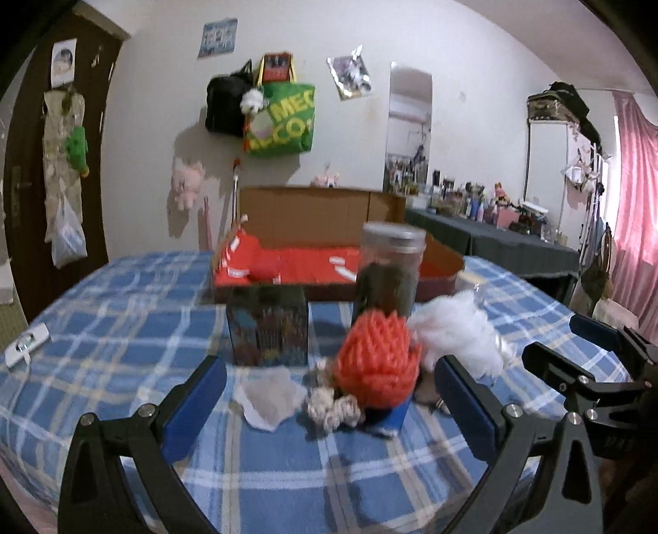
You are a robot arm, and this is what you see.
Estimate the distance from the camera to pixel (298, 186).
496 millimeters
Estimate the distance from the camera to pixel (366, 344).
171 millimeters
Estimate the distance from the camera to pixel (276, 216).
514 millimeters
Estimate the distance from the camera to pixel (222, 424).
154 millimeters
Estimate the distance from the camera to pixel (246, 493).
108 millimeters
Estimate the distance from the camera to pixel (262, 238).
527 millimeters
